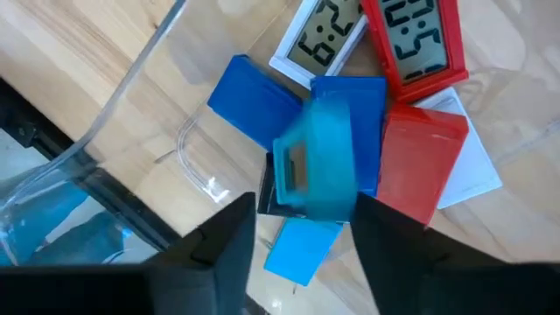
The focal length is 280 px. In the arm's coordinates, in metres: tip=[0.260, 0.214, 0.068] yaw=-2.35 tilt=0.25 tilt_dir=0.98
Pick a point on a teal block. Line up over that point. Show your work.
Teal block: pixel (319, 162)
Spot straight below the gripper: (306, 204)
Error right in the image ≈ 0.004 m
Error up in the image ≈ 0.017 m
Image right, in the arm's axes = (cos(yaw), sin(yaw)) = (cos(-2.35), sin(-2.35)) = (-0.703, -0.711)
Image up, in the arm's axes = (-sin(yaw), cos(yaw)) = (0.711, -0.703)
Move = error right × image right + error up × image up = 0.004 × (-0.703, -0.711) + 0.017 × (0.711, -0.703) = (0.009, -0.015) m
Target = tip + move = (0.260, 0.214) + (0.009, -0.015) = (0.269, 0.199) m
Distance to move = √(0.009² + (-0.015)²) = 0.017 m
Lined up before moving (within 0.02 m)? 0.017 < 0.02, so yes
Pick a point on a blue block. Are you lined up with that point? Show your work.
Blue block: pixel (249, 99)
Spot straight below the gripper: (306, 204)
Error right in the image ≈ -0.043 m
Error up in the image ≈ 0.026 m
Image right, in the arm's axes = (cos(yaw), sin(yaw)) = (cos(-2.35), sin(-2.35)) = (-0.703, -0.711)
Image up, in the arm's axes = (-sin(yaw), cos(yaw)) = (0.711, -0.703)
Move = error right × image right + error up × image up = -0.043 × (-0.703, -0.711) + 0.026 × (0.711, -0.703) = (0.049, 0.012) m
Target = tip + move = (0.260, 0.214) + (0.049, 0.012) = (0.309, 0.226) m
Distance to move = √(0.049² + 0.012²) = 0.050 m
Lined up (within 0.02 m)? 0.050 ≥ 0.02, so no
